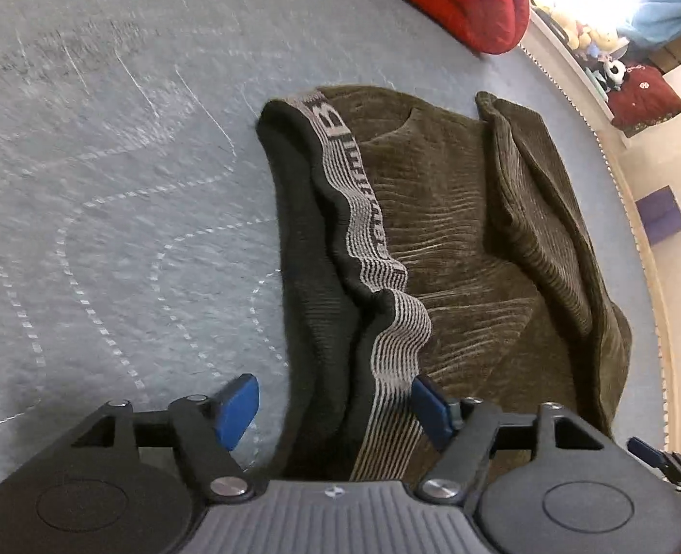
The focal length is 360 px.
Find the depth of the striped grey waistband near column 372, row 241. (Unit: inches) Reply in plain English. Depth: 8.3 in.
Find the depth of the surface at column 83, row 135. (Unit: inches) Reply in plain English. Depth: 6.6 in.
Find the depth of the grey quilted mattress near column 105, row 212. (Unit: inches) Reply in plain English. Depth: 6.4 in.
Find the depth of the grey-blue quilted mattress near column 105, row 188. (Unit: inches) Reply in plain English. Depth: 6.5 in.
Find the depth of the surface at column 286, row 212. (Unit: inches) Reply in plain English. Depth: 8.6 in.
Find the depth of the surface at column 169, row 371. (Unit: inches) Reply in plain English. Depth: 6.1 in.
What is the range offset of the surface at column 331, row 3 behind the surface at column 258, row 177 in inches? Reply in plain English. That's about 5.9 in.
